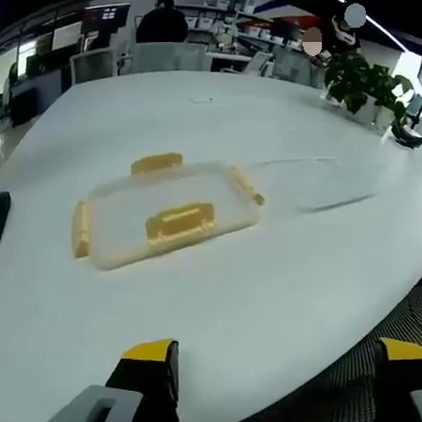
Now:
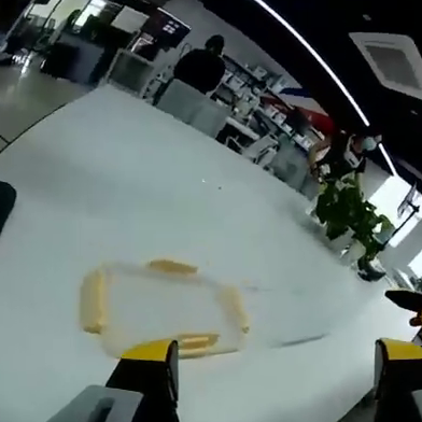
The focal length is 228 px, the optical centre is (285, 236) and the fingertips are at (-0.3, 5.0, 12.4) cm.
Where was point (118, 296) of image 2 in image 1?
[104, 213]
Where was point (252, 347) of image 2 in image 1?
[270, 217]
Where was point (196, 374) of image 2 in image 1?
[200, 258]
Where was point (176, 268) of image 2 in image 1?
[159, 163]
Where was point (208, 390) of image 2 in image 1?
[218, 273]
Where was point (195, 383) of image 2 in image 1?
[197, 271]
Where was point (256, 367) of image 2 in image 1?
[278, 238]
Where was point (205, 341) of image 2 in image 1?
[197, 214]
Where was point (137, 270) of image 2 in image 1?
[122, 184]
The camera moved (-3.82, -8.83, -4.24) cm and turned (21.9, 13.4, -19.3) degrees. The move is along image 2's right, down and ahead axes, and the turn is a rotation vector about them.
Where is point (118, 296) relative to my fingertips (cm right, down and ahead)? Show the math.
Same point in image 1: (104, 213)
Lens distortion: significant, but it mostly cancels in the depth
With the camera's turn undone = (104, 213) rotated by (-21.9, -13.4, 19.3) degrees = (10, 221)
Parallax in x = 10 − 118 = -108 px
Pixels from centre = 10 − 285 = -275 px
Depth = (focal length × move right − pixels from centre × move ahead) ÷ parallax = (228 × (-3.82) − (-275) × (-4.24)) ÷ (-108) = (-870.96 − 1166) ÷ (-108) = -2036.96 ÷ (-108) = 18.9 cm
Right of the camera ≈ -17.8 cm
Down from the camera ≈ 6.5 cm
From the fingertips = (right, down, depth) − fingertips = (-17.8, 6.5, 18.9) − (-0.3, 5.0, 12.4) = (-17.5, 1.5, 6.5) cm
Between the fingers? no
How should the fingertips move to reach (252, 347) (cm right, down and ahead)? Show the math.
Same point in image 1: (270, 217)
Lens distortion: too large to triangulate
Depth ≈ 27.0 cm
Right of the camera ≈ -4.3 cm
Down from the camera ≈ 14.5 cm
From the fingertips = (right, down, depth) − fingertips = (-4.3, 14.5, 27.0) − (-0.3, 5.0, 12.4) = (-4.0, 9.5, 14.6) cm
Between the fingers? no
